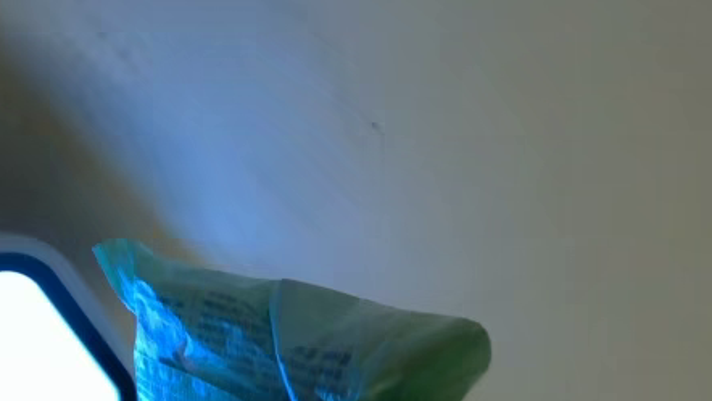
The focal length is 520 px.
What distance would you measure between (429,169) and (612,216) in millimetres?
63

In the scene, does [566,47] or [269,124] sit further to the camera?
[269,124]

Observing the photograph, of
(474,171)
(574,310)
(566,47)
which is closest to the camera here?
(566,47)

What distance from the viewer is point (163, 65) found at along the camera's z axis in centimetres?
17.2

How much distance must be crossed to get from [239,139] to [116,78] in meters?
0.045

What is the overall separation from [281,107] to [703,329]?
0.171 meters

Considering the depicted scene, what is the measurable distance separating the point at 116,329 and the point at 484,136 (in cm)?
14.4

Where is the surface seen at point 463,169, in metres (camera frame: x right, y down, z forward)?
(0.035, -0.010, 0.174)

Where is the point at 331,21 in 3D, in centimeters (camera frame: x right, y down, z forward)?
(-0.7, -5.3, 15.7)

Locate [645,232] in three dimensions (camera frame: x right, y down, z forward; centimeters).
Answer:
(9.7, 1.1, 17.5)

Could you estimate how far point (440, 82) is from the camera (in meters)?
0.161

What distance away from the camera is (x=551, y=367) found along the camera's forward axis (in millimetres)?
209

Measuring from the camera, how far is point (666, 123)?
0.156 m

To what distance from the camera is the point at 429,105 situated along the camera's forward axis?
0.165 m

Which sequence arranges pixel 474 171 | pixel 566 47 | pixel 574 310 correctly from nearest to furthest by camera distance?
pixel 566 47
pixel 474 171
pixel 574 310

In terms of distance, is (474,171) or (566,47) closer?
(566,47)

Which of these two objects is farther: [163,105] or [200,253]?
[200,253]

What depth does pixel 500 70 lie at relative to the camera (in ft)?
0.514

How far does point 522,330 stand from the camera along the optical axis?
20.2cm

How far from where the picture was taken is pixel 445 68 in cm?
15.9

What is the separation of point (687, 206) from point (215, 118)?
0.158 m

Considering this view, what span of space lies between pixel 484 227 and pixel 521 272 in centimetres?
2.4

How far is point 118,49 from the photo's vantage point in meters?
0.171
